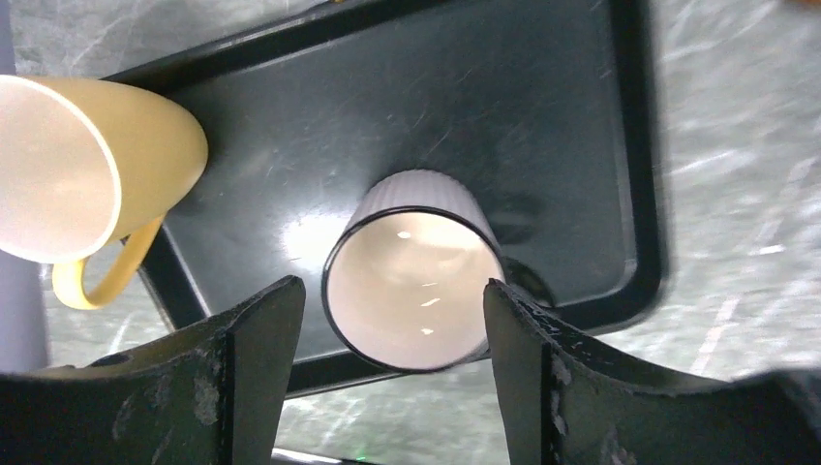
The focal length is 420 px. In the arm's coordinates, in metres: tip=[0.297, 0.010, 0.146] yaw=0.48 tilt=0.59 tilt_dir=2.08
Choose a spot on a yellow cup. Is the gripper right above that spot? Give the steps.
Yellow cup: at (104, 145)
Going straight down, the gripper lands at: (405, 200)
Error right in the image ≈ -0.121 m
Error up in the image ≈ 0.045 m
Image right, in the arm's axes = (cos(yaw), sin(yaw)) = (cos(0.48), sin(0.48)) = (0.887, 0.462)
Image up, in the arm's axes = (-sin(yaw), cos(yaw)) = (-0.462, 0.887)
Move = error right × image right + error up × image up = -0.121 × (0.887, 0.462) + 0.045 × (-0.462, 0.887) = (-0.128, -0.016) m
Goal = tip + move = (0.297, 0.010) + (-0.128, -0.016) = (0.169, -0.006) m
Length of the move = √((-0.128)² + (-0.016)²) = 0.129 m
Lined up (within 0.02 m)? 0.129 ≥ 0.02, so no
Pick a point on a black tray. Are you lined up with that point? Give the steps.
Black tray: at (491, 91)
Going straight down, the gripper lands at: (405, 200)
Error right in the image ≈ 0.053 m
Error up in the image ≈ 0.069 m
Image right, in the arm's axes = (cos(yaw), sin(yaw)) = (cos(0.48), sin(0.48)) = (0.887, 0.462)
Image up, in the arm's axes = (-sin(yaw), cos(yaw)) = (-0.462, 0.887)
Move = error right × image right + error up × image up = 0.053 × (0.887, 0.462) + 0.069 × (-0.462, 0.887) = (0.015, 0.086) m
Goal = tip + move = (0.297, 0.010) + (0.015, 0.086) = (0.312, 0.096) m
Length of the move = √(0.015² + 0.086²) = 0.087 m
Lined up (within 0.02 m)? 0.087 ≥ 0.02, so no
